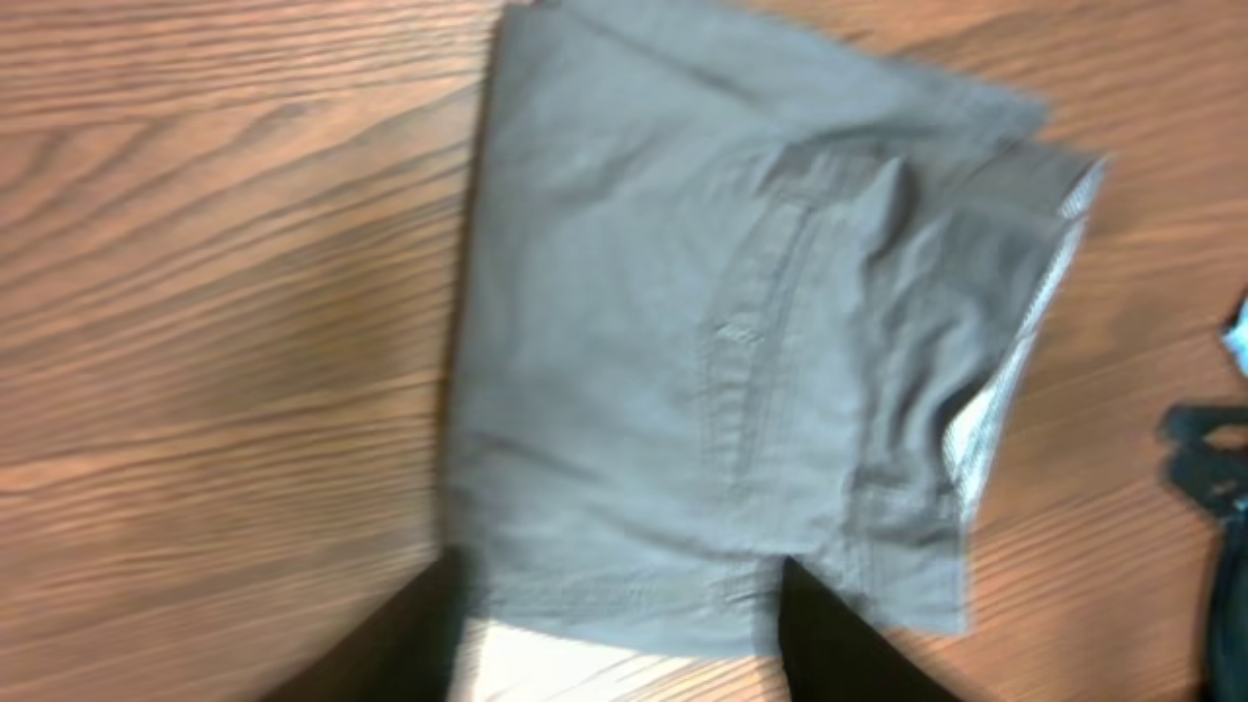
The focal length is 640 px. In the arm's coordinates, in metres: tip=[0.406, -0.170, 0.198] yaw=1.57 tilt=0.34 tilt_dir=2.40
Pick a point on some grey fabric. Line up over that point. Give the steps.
Grey fabric: at (777, 215)
Where the gripper would land: (518, 335)
Error right in the picture ≈ 0.126 m
Error up in the picture ≈ 0.056 m
Picture right, in the arm's axes = (cos(yaw), sin(yaw)) = (cos(1.57), sin(1.57)) = (0.001, 1.000)
Picture up, in the arm's axes = (-sin(yaw), cos(yaw)) = (-1.000, 0.001)
Move = error right × picture right + error up × picture up = 0.126 × (0.001, 1.000) + 0.056 × (-1.000, 0.001) = (-0.056, 0.126) m
New position = tip + move = (0.406, -0.170) + (-0.056, 0.126) = (0.350, -0.044) m
Length of the move = √((-0.056)² + 0.126²) = 0.138 m
Already lined up (within 0.02 m)? 0.138 ≥ 0.02, so no
